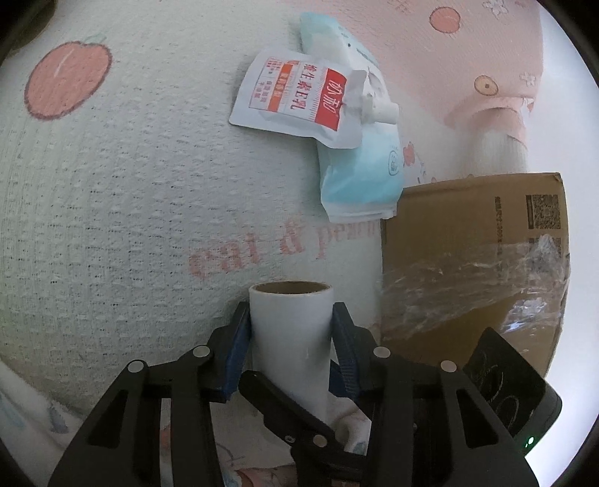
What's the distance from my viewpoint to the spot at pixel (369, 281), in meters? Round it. Roughly 0.21 meters
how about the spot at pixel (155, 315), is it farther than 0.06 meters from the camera Yes
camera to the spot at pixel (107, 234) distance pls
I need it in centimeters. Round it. Roughly 8 centimeters
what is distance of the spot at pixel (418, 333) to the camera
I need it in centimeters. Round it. Roughly 20 centimeters
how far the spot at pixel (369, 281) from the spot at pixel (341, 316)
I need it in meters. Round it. Roughly 0.12 meters
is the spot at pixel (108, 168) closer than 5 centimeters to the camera No
